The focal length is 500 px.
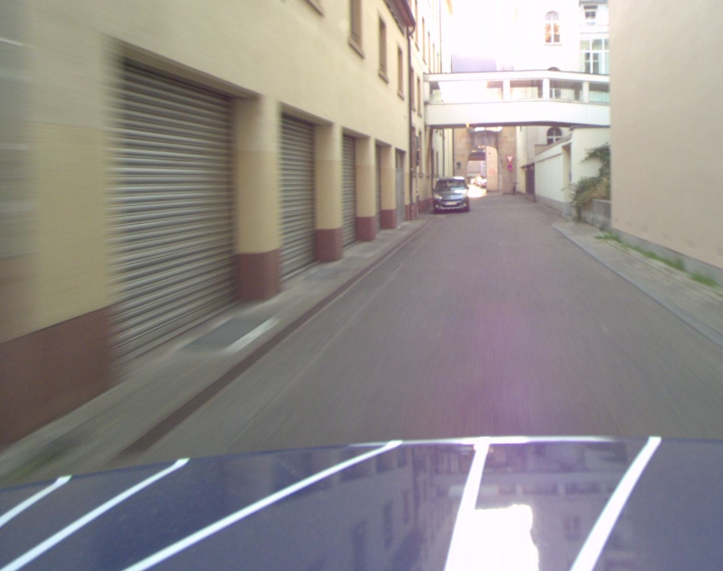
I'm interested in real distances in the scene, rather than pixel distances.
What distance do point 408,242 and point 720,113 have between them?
33.1 feet

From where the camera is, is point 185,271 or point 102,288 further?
point 185,271

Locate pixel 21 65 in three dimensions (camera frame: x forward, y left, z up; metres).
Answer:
(3.78, 2.19, 1.50)

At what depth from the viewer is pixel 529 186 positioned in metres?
32.2

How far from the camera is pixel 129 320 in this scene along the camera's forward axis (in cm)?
575

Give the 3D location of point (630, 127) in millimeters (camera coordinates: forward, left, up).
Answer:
(8591, -5231, 3001)

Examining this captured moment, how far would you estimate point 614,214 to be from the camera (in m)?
10.3

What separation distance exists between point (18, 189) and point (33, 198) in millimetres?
126

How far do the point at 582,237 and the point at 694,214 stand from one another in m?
6.55

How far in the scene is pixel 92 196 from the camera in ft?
14.7

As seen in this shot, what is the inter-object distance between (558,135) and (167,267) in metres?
34.6

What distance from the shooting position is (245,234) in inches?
295

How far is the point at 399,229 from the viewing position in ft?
59.6

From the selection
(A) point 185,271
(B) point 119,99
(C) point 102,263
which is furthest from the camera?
(A) point 185,271

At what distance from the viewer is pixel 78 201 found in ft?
14.4

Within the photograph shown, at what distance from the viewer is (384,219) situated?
1730 cm

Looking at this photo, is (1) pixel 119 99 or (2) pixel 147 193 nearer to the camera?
(1) pixel 119 99

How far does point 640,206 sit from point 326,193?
245 inches

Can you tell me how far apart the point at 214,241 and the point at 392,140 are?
1063 cm

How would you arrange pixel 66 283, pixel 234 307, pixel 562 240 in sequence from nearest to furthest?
1. pixel 66 283
2. pixel 234 307
3. pixel 562 240

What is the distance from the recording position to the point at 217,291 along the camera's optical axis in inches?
287

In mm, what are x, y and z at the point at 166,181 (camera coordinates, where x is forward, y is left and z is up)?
(6143, 2061, 1210)

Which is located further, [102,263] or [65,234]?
[102,263]
